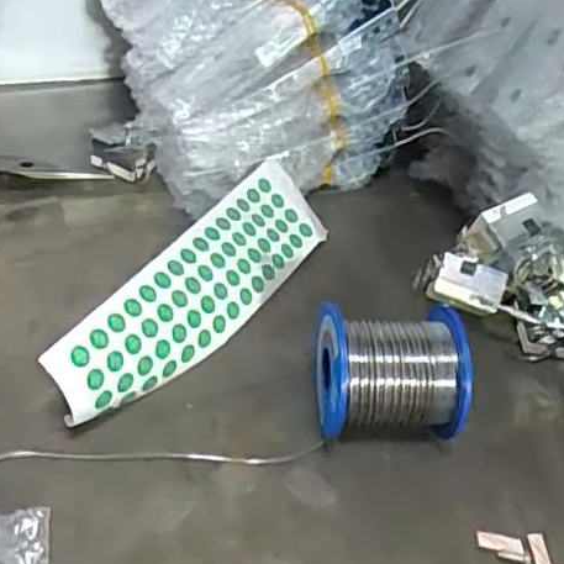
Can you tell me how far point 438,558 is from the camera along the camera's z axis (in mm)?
313

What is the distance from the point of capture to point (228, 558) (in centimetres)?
30.5

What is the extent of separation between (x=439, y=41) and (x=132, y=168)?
0.225 m

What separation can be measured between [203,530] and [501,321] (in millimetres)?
218

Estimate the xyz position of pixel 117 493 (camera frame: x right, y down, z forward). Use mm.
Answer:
(-73, 93, 321)

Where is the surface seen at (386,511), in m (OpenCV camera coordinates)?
(0.048, 0.104, 0.332)

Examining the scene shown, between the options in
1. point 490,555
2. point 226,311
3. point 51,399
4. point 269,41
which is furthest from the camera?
point 269,41

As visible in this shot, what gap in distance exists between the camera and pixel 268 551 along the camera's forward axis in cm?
30.9

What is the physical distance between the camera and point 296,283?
43.3 centimetres

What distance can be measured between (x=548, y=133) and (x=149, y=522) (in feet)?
0.918

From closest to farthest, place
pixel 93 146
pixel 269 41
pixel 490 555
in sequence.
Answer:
pixel 490 555 < pixel 269 41 < pixel 93 146

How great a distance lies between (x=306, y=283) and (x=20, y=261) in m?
0.174

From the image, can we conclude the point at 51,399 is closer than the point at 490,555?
No

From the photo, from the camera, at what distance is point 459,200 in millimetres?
513

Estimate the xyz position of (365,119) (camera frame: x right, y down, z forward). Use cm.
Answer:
(5.7, -11.1, 48.1)

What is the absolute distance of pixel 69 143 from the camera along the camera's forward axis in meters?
0.522

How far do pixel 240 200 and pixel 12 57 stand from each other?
0.912 feet

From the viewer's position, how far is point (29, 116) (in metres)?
0.553

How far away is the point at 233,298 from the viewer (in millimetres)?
395

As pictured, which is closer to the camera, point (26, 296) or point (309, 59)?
point (26, 296)

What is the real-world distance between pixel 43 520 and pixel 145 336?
0.091 m

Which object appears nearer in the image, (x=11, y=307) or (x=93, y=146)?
(x=11, y=307)

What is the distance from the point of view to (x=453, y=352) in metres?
0.339
